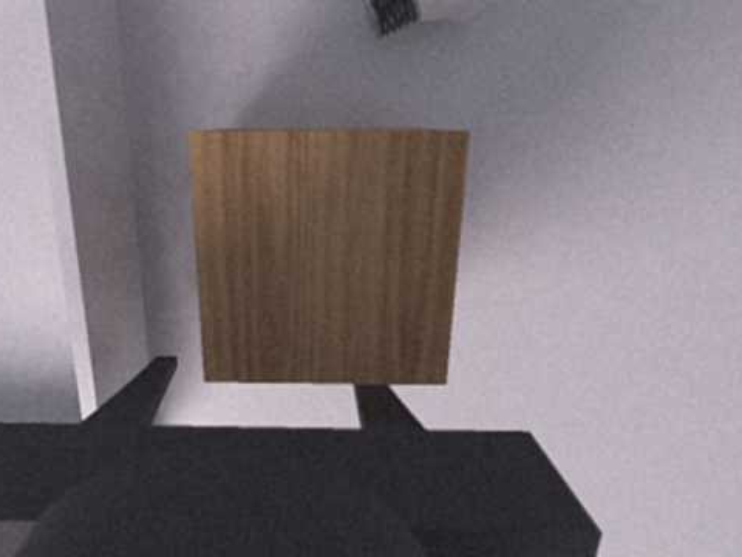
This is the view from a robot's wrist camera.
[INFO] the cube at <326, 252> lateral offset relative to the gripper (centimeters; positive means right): 1.7
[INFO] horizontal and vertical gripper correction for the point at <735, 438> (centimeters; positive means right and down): (17.2, 3.9)
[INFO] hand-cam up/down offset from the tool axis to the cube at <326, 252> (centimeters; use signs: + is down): -4.6
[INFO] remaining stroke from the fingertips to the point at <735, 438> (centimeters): 1.5
